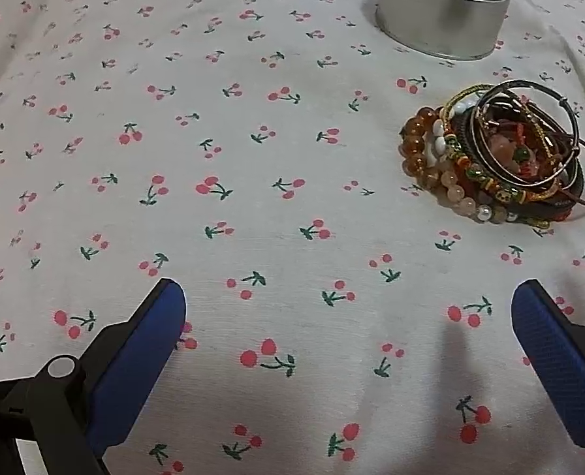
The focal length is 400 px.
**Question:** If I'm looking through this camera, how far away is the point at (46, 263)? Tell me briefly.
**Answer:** In camera coordinates, the point at (46, 263) has a depth of 6.4 in.

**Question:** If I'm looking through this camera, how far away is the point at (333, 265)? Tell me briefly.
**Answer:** In camera coordinates, the point at (333, 265) has a depth of 6.3 in.

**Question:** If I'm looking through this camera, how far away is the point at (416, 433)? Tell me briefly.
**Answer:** In camera coordinates, the point at (416, 433) has a depth of 4.8 in.

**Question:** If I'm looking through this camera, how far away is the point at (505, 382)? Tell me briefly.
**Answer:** In camera coordinates, the point at (505, 382) has a depth of 4.9 in.

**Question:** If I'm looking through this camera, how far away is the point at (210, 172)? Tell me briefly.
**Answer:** In camera coordinates, the point at (210, 172) has a depth of 7.7 in.

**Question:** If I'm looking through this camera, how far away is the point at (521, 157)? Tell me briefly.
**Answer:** In camera coordinates, the point at (521, 157) has a depth of 7.2 in.

